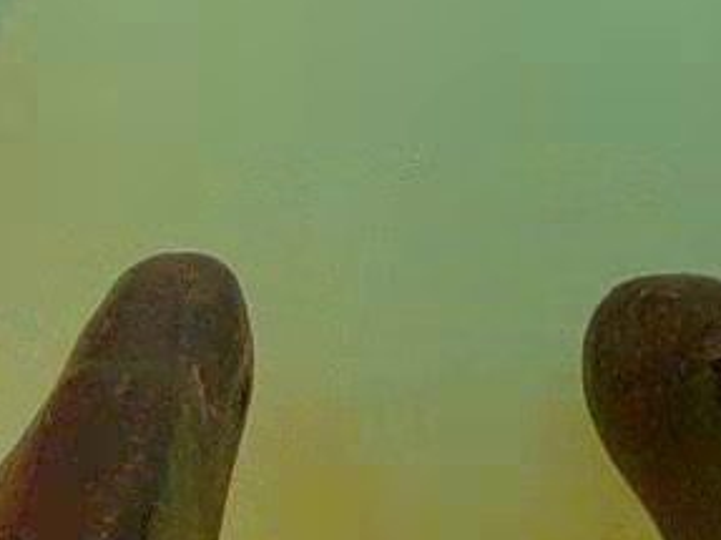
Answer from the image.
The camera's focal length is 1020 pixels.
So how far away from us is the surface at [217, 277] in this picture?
0.093 meters
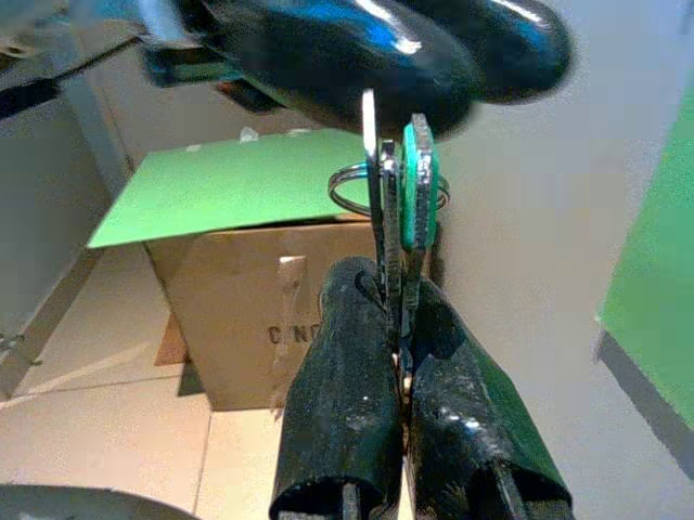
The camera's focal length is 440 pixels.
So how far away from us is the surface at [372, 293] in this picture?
0.077 meters
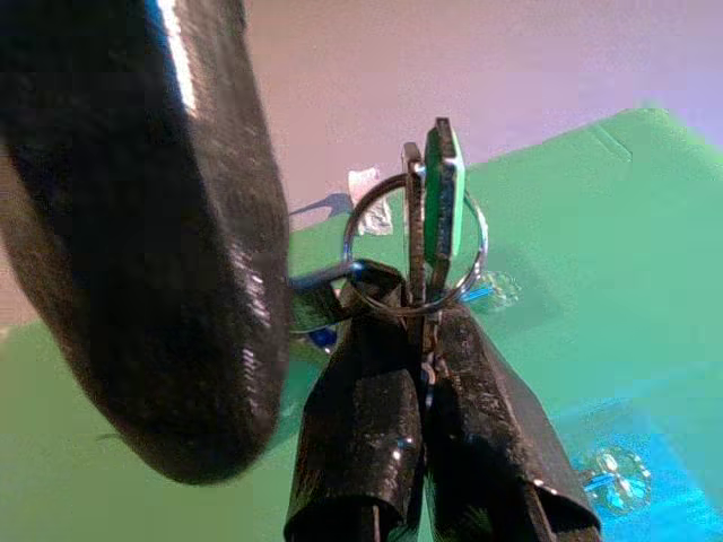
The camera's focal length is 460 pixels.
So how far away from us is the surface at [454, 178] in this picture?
0.063 meters
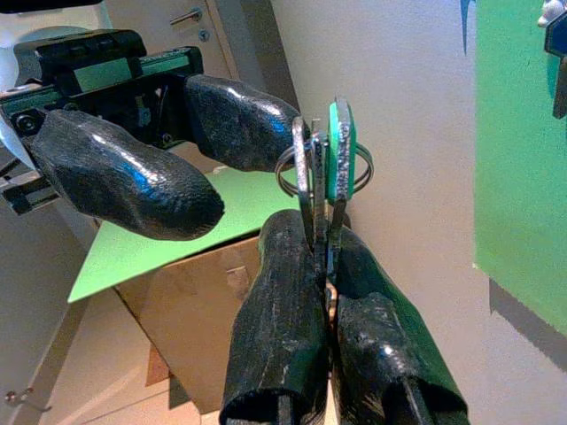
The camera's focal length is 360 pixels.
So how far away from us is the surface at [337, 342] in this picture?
0.065 meters
